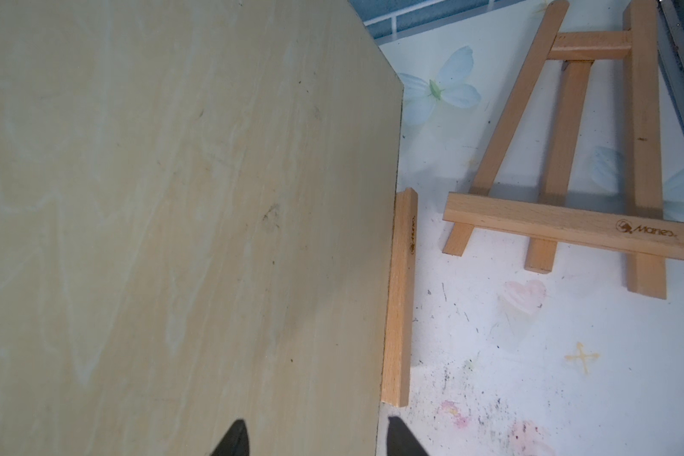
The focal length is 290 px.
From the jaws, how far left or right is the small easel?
Right: 9.5 inches
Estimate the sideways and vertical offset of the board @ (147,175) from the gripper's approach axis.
Left: 2.8 inches, then up: 2.6 inches
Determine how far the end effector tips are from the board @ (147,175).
Around 4.6 inches
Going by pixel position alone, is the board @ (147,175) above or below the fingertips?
Above
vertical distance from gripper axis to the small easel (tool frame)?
Up: 0.2 inches
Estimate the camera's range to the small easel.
Around 9.6 inches
